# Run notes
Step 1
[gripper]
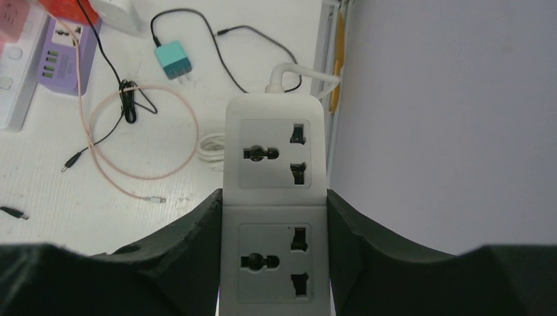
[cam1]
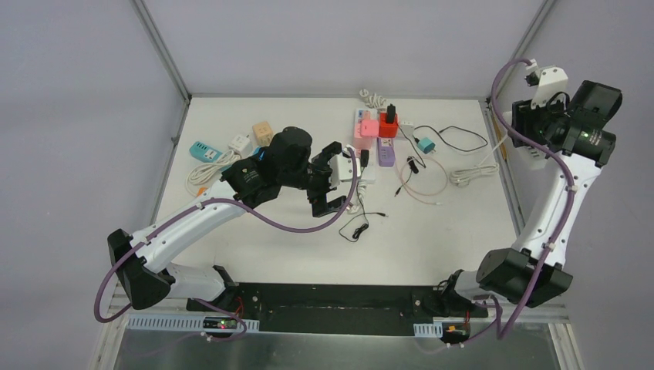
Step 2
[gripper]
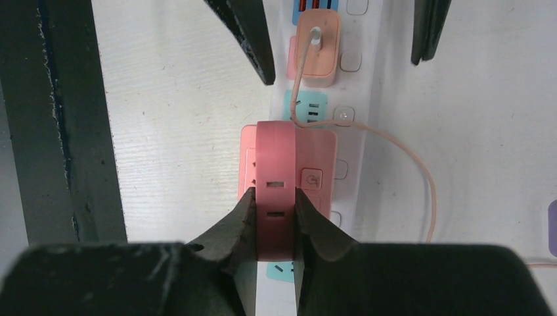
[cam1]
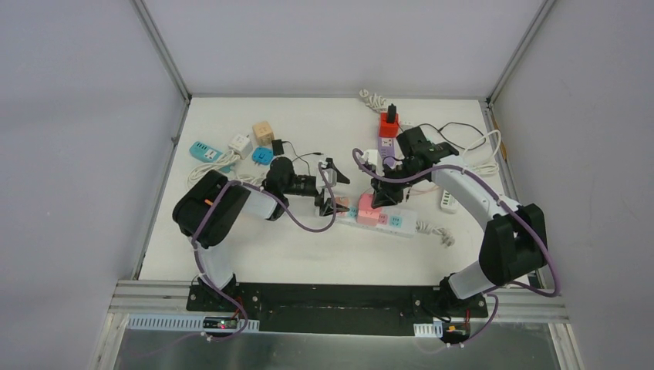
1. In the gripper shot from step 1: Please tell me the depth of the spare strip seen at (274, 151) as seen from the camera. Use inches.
About 5.2 inches.
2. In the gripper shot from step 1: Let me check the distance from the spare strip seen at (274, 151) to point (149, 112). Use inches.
Roughly 14.7 inches in a straight line.
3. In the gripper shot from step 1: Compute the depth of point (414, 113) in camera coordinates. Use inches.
It's roughly 12.8 inches from the lens.
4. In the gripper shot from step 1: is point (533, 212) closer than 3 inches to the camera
No.
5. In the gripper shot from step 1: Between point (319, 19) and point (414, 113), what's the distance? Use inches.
About 11.8 inches apart.
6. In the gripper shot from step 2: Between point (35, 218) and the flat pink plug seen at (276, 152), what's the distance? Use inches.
Somewhere around 13.3 inches.
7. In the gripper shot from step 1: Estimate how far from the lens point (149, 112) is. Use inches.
17.4 inches or so.
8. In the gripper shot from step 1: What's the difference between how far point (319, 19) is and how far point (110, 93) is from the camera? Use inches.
It's 3.8 inches deeper.
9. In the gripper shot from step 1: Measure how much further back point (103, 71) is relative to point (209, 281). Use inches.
Point (103, 71) sits 12.9 inches further back.
